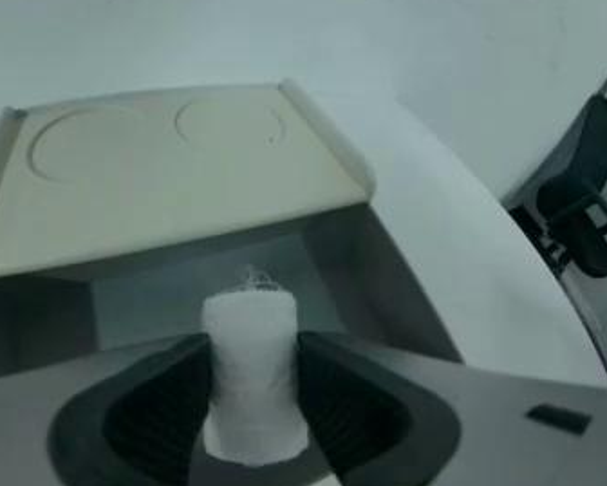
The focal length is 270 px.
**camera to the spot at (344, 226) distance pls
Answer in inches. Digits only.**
7.9

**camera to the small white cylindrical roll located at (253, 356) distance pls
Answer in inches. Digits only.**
4.3

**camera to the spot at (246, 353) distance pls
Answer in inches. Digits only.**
4.3

